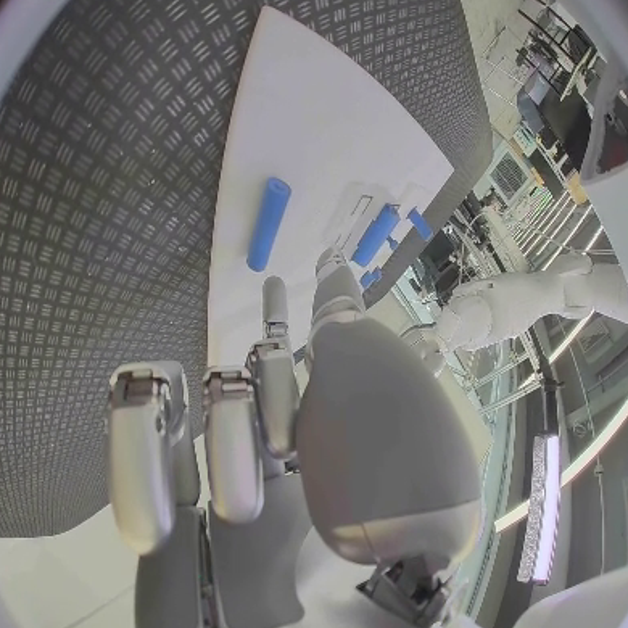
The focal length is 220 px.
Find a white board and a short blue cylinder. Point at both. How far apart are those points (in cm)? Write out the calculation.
White board: at (306, 116), depth: about 8.9 cm
Short blue cylinder: at (277, 194), depth: about 10.1 cm
Offset in the image plane: about 3.6 cm
Depth offset = 10.1 - 8.9 = 1.2 cm
Straight-line distance = sqrt(offset in the image plane^2 + depth offset^2) = sqrt(3.6^2 + 1.2^2) = 3.8 cm
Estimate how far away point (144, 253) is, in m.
0.085
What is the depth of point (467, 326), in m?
0.345
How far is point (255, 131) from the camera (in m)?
0.080
